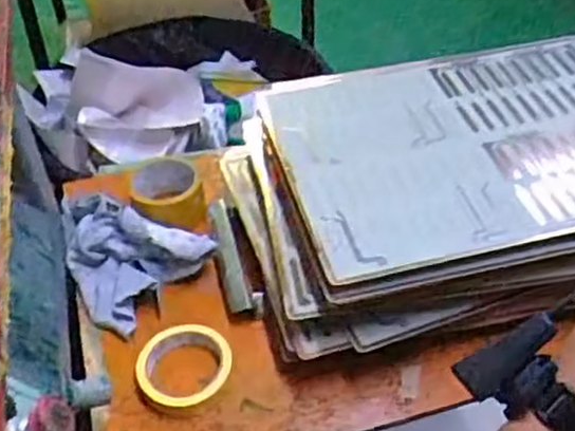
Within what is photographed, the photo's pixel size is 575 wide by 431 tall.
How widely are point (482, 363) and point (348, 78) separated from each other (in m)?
0.504

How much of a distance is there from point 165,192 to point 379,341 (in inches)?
13.13

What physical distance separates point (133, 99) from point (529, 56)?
60.6cm

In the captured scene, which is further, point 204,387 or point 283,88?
point 283,88

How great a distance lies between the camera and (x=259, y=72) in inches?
55.92

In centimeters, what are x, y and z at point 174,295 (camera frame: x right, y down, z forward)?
(-12.8, 9.0, 87.1)

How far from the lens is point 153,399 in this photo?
0.762 m

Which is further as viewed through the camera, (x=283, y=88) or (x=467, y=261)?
(x=283, y=88)

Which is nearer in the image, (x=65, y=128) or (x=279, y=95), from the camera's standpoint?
(x=279, y=95)

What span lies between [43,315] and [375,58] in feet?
5.600

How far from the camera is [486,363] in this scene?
1.658 feet

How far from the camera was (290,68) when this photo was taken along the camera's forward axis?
1.446 meters

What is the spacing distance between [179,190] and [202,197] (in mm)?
29

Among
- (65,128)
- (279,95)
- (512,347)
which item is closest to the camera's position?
(512,347)

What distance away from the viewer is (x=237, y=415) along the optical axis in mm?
758

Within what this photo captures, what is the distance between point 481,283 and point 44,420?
1.375 ft

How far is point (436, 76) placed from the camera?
91.7 centimetres

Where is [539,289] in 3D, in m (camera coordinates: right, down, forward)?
(0.256, 0.076, 0.774)

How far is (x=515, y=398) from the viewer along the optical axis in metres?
0.490

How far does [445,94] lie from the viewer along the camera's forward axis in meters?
0.901

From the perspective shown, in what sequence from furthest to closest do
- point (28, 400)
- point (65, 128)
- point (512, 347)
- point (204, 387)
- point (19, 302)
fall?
point (65, 128), point (204, 387), point (19, 302), point (28, 400), point (512, 347)

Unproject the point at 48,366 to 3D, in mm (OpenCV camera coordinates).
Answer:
(-213, 134, 686)

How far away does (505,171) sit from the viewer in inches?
31.30
